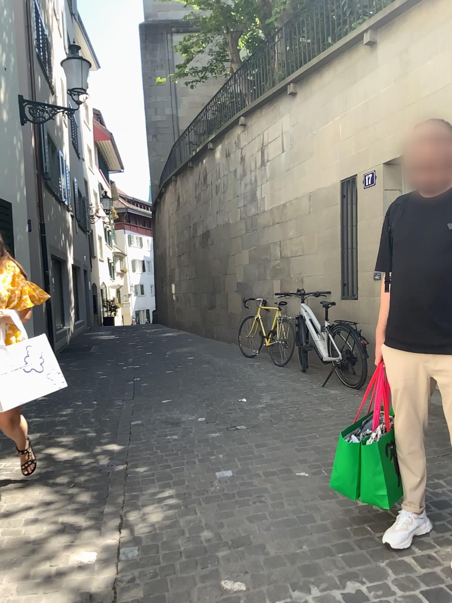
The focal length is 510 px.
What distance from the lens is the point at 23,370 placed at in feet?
9.73

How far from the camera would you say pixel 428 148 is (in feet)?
6.59

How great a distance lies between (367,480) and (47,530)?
1690 millimetres

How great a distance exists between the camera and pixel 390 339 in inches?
87.8

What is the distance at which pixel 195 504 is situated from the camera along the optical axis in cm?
293

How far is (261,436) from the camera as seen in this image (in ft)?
13.4

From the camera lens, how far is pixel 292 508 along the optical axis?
2768mm

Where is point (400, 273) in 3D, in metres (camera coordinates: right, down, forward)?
(0.73, -0.11, 2.13)

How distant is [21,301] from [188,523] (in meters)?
1.64

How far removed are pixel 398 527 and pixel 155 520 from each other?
4.18 ft

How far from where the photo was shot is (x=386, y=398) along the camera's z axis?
241 cm

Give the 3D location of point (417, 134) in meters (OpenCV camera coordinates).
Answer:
(0.77, -0.67, 2.05)

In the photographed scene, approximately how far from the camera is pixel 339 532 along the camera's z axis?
8.11 feet

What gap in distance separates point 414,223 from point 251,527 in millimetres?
1689

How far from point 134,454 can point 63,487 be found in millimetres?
685

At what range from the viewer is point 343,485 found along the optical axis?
93.8 inches

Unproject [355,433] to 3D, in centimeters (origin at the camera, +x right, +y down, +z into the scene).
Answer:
(61, 64, 241)
